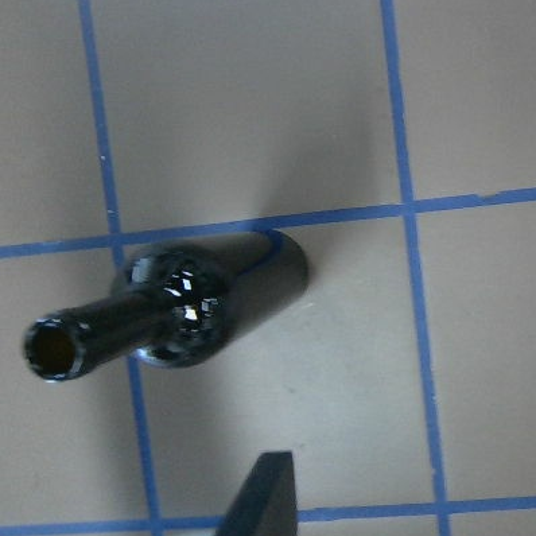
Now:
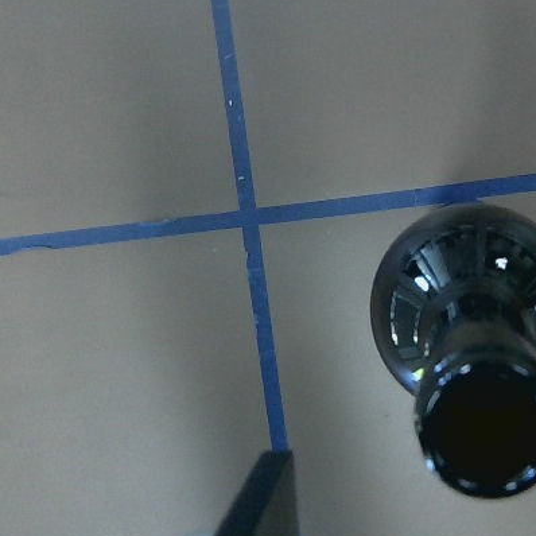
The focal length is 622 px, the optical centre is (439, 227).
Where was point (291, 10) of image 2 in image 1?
[145, 92]
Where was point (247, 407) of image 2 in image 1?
[113, 378]
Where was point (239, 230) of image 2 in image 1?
[109, 248]
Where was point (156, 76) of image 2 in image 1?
[52, 138]
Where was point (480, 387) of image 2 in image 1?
[57, 330]
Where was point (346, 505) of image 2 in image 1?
[184, 453]
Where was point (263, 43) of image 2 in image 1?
[126, 116]
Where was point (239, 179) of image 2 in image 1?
[108, 212]
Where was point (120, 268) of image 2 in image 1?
[26, 275]
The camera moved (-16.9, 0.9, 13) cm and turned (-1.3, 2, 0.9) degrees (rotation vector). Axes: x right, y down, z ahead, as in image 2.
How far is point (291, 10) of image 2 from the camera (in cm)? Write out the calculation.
Same point in image 1: (145, 92)
Lens distortion: small
With the camera's turn undone = (145, 92) rotated by (1.3, -2, -0.9) degrees = (114, 80)
Disparity in x = 114 - 291 = -177 px
Pixels from centre = 114 - 439 = -325 px
Depth = (focal length * move right - pixels from centre * move ahead) / disparity = (622 * (-16.9) - (-325) * 13) / (-177) = (-10511.8 - (-4225)) / (-177) = -6286.8 / (-177) = 35.5 cm
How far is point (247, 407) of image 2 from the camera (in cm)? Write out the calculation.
Same point in image 1: (113, 378)
Lens distortion: small
With the camera's turn undone = (113, 378) rotated by (1.3, -2, -0.9) degrees = (89, 371)
Disparity in x = 89 - 247 = -158 px
Pixels from centre = 89 - 439 = -350 px
Depth = (focal length * move right - pixels from centre * move ahead) / disparity = (622 * (-16.9) - (-350) * 13) / (-158) = (-10511.8 - (-4550)) / (-158) = -5961.8 / (-158) = 37.7 cm
